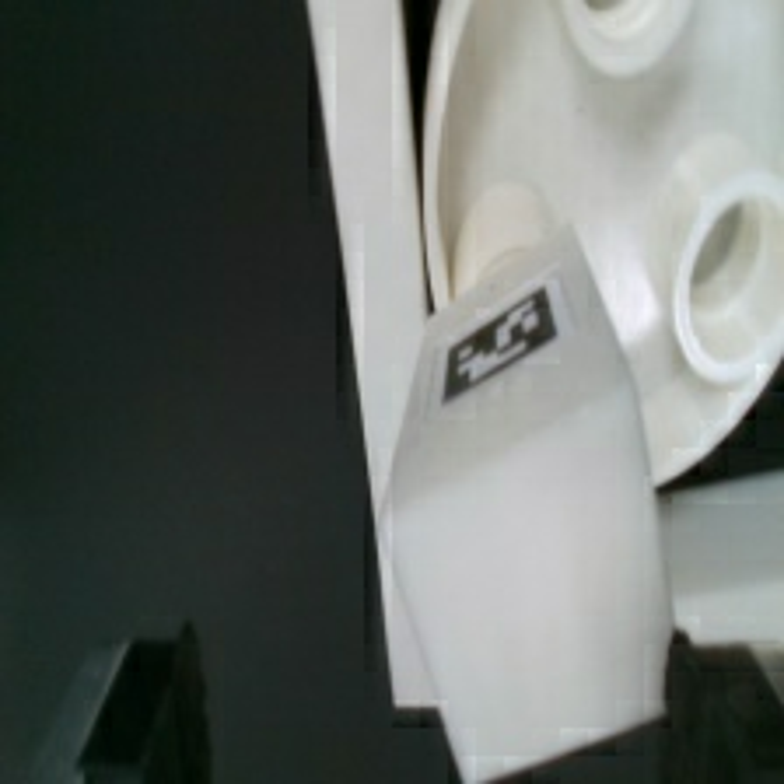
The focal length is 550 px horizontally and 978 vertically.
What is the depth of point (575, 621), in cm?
8.1
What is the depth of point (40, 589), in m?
0.214
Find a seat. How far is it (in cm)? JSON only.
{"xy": [649, 141], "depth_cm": 15.5}
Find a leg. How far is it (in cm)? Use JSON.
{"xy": [526, 456], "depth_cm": 7.5}
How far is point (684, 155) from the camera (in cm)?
15.6
